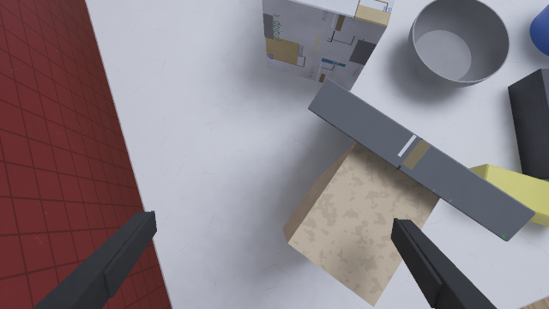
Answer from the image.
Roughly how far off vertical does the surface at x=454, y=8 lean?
15 deg.
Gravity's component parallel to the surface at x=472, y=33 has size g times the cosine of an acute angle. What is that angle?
37 deg.
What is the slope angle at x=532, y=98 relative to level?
90 deg.
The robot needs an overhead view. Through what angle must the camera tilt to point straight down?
12 deg.
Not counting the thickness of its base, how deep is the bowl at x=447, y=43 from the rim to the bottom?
3.2 cm.
